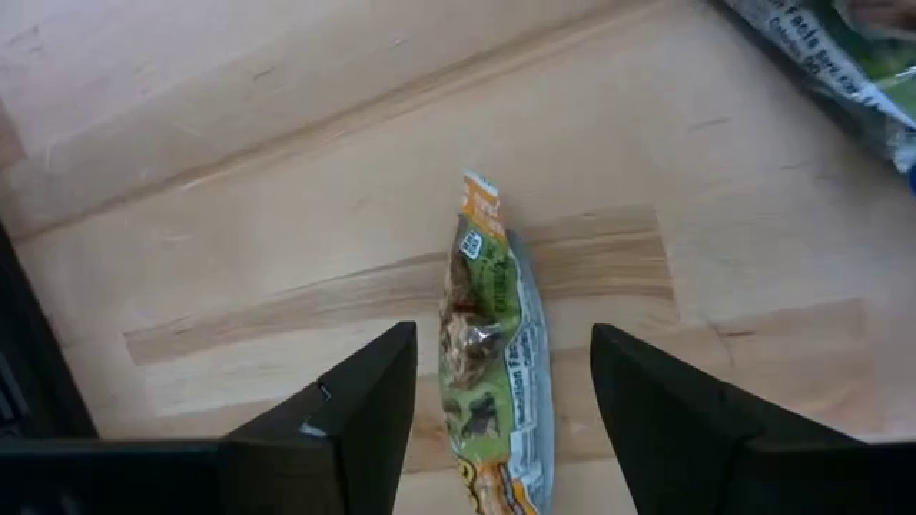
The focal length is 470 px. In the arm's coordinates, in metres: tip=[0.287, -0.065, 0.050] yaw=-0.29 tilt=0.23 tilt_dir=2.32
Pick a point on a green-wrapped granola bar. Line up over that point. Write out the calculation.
Green-wrapped granola bar: at (491, 356)
Spot straight below the gripper: (516, 304)
Error right in the picture ≈ -0.008 m
Error up in the picture ≈ -0.018 m
Picture right, in the arm's axes = (cos(yaw), sin(yaw)) = (cos(-0.29), sin(-0.29)) = (0.958, -0.286)
Picture up, in the arm's axes = (-sin(yaw), cos(yaw)) = (0.286, 0.958)
Move = error right · picture right + error up · picture up = -0.008 · (0.958, -0.286) + (-0.018) · (0.286, 0.958) = (-0.013, -0.015) m
New position = tip + move = (0.287, -0.065) + (-0.013, -0.015) = (0.274, -0.080) m
Distance to move = √((-0.013)² + (-0.015)²) = 0.01985 m
Lined up to begin with (within 0.02 m)? 0.01985 < 0.02, so yes
